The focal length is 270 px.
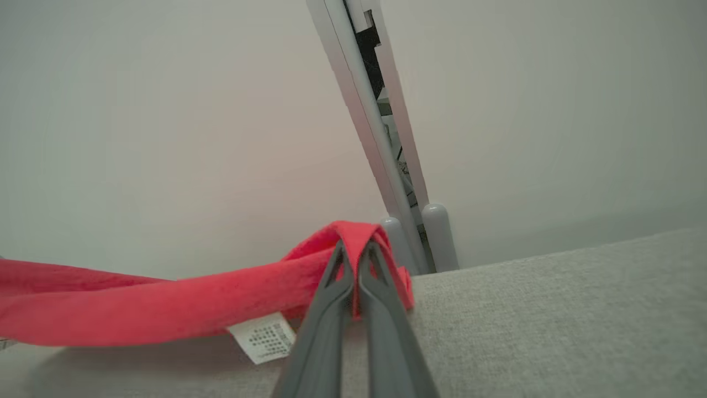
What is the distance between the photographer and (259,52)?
1.059 ft

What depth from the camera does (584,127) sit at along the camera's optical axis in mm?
309

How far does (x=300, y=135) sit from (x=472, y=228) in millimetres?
293

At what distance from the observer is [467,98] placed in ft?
1.046

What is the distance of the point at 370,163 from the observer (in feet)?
1.255

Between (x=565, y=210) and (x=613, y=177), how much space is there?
0.223ft

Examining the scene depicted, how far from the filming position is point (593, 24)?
0.834 ft

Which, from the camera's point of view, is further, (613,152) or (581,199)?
(581,199)

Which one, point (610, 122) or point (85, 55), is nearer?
point (610, 122)

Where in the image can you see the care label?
[265,336]

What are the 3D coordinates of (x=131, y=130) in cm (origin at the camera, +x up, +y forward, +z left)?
(10.6, 41.9, 34.2)

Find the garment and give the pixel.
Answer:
(165, 309)

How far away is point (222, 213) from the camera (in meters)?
0.485

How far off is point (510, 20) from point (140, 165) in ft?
1.848

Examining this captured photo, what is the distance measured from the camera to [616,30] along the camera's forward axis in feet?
0.827

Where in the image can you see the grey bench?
(552, 309)

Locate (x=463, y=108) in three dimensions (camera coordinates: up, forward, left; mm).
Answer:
(108, 326, -135)

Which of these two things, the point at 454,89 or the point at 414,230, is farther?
the point at 414,230

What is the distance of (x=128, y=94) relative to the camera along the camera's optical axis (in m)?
0.385

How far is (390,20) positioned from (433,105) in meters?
0.105
